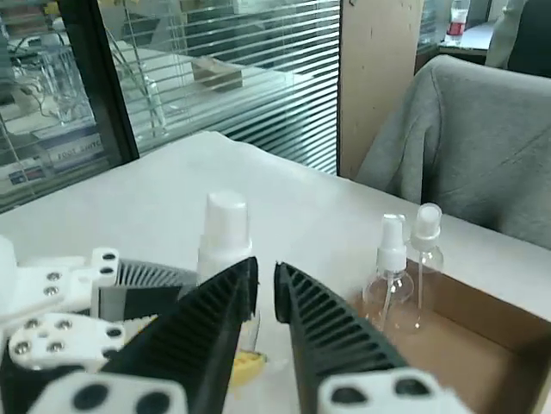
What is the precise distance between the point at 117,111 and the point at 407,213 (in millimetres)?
565

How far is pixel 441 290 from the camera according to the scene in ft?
1.25

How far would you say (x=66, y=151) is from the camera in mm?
721

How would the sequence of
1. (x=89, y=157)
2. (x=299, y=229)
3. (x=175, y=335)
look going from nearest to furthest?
(x=175, y=335) → (x=299, y=229) → (x=89, y=157)

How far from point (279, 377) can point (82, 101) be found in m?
0.62

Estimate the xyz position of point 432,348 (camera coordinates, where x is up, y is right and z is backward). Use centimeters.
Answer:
(-13.2, 14.1, -36.7)

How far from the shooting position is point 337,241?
502 millimetres

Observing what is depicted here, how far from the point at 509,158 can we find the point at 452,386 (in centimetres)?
27.7

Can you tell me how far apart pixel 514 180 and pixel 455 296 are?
0.624 feet

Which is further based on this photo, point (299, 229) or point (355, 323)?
point (299, 229)

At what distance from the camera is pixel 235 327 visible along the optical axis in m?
0.11

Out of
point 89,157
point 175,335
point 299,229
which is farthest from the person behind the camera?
point 89,157

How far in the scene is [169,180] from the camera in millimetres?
645

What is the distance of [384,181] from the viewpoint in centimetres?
61.9

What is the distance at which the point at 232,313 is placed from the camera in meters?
0.11

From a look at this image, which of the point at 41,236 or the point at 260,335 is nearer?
the point at 260,335

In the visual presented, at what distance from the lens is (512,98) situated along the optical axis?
1.424 feet

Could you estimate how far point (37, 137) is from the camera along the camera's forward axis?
2.223 ft

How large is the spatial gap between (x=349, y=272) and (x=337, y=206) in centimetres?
13.3

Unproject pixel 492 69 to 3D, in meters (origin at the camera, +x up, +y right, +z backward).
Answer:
(0.160, 0.243, -0.451)

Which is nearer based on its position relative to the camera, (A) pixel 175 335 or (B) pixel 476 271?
(A) pixel 175 335

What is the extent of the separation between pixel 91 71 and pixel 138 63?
97mm

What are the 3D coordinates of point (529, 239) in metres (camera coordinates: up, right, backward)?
(-0.040, 0.307, -0.486)
